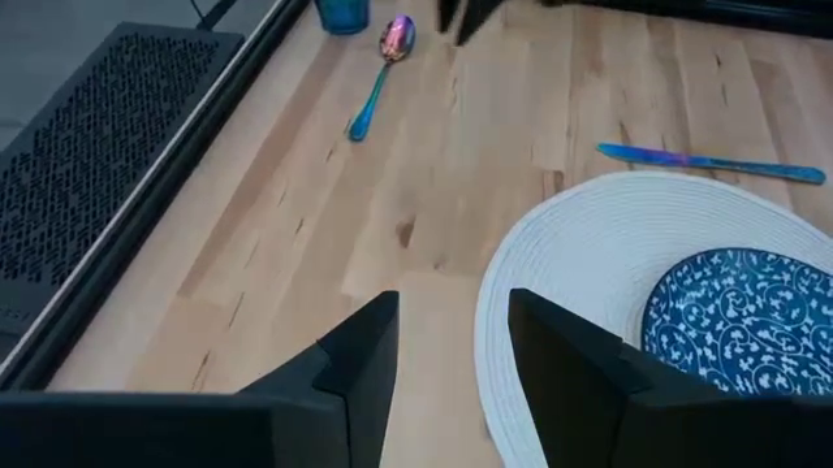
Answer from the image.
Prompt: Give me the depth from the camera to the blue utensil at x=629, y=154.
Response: about 43.7 cm

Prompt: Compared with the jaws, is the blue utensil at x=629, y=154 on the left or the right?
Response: right

